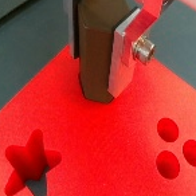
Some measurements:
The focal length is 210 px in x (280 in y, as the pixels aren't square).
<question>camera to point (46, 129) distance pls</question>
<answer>Approximately 14.0 centimetres.</answer>
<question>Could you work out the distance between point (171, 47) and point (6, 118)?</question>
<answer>Approximately 19.9 centimetres.</answer>
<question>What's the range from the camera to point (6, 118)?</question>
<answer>About 14.1 centimetres from the camera.</answer>
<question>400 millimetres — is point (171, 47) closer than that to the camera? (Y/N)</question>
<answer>Y</answer>
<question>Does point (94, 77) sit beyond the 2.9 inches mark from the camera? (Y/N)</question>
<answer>Y</answer>
